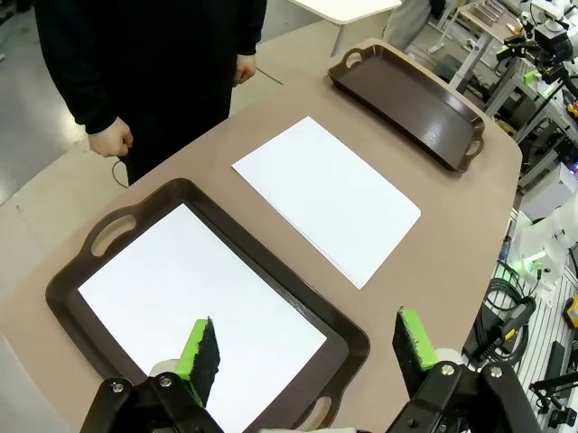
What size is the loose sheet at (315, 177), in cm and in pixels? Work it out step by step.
Actual size ≈ 29.8 cm
Edges: (274, 138), (391, 251)
Apparent size = √((391 - 274)² + (251 - 138)²) = 163 px
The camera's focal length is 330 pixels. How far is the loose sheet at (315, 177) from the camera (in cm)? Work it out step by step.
Distance = focal length · actual size / apparent size = 330 · 29.8 / 163 = 60.3 cm
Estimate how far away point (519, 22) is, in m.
1.921
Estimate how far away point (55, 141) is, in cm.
148.6
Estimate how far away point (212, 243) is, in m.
0.472
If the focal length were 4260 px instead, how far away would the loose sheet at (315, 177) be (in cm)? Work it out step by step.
Distance = focal length · actual size / apparent size = 4260 · 29.8 / 163 = 778.8 cm
